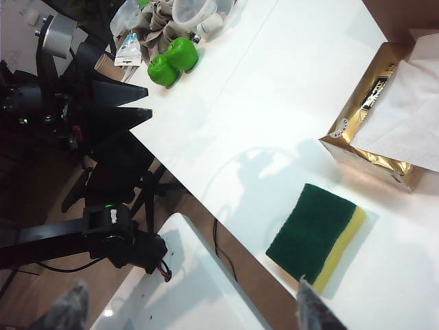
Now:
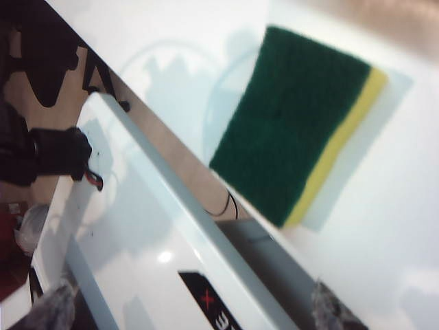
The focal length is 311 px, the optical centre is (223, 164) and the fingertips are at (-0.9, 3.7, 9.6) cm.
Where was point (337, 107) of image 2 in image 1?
[340, 223]
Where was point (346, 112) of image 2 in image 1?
[345, 226]
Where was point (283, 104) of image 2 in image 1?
[312, 220]
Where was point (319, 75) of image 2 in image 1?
[331, 207]
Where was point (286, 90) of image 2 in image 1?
[314, 213]
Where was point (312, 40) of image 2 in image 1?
[327, 191]
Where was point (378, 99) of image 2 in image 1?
[362, 222]
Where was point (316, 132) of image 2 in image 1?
[330, 235]
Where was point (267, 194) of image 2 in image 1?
[302, 268]
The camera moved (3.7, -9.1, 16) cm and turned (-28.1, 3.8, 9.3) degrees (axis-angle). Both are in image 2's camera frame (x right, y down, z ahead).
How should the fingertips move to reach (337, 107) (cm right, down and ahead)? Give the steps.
In image 1: (340, 223)
Lens distortion: small
Without the rotation = (340, 223) rotated by (28.1, -3.8, -9.3) degrees = (317, 49)
Disparity in y = 49 - 107 = -58 px
Pixels from centre = 49 - 164 = -115 px
Depth = (focal length × move down - pixels from centre × move ahead) / disparity = (311 × (-9.1) - (-115) × 16) / (-58) = (-2830.1 - (-1840)) / (-58) = -990.1 / (-58) = 17.1 cm
Right of the camera = (x - centre x) × depth / focal length = (337 - 223) × 17.1 / 311 = 6.3 cm
Down from the camera = (y - centre y) × depth / focal length = (107 - 164) × 17.1 / 311 = -3.1 cm
From the fingertips = (right, down, depth) - fingertips = (6.3, -3.1, 17.1) - (-0.9, 3.7, 9.6) = (7.2, -6.8, 7.5) cm
Between the fingers? no
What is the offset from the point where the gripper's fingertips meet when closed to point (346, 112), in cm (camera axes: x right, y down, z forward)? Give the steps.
In image 1: (345, 226)
Lens distortion: small
Without the rotation = (345, 226) rotated by (28.1, -3.8, -9.3) degrees = (322, 51)
Disparity in y = 51 - 112 = -61 px
Pixels from centre = 51 - 164 = -113 px
Depth = (focal length × move down - pixels from centre × move ahead) / disparity = (311 × (-9.1) - (-113) × 16) / (-61) = (-2830.1 - (-1808)) / (-61) = -1022.1 / (-61) = 16.8 cm
Right of the camera = (x - centre x) × depth / focal length = (346 - 223) × 16.8 / 311 = 6.6 cm
Down from the camera = (y - centre y) × depth / focal length = (112 - 164) × 16.8 / 311 = -2.8 cm
From the fingertips = (right, down, depth) - fingertips = (6.6, -2.8, 16.8) - (-0.9, 3.7, 9.6) = (7.5, -6.5, 7.2) cm
Between the fingers? no
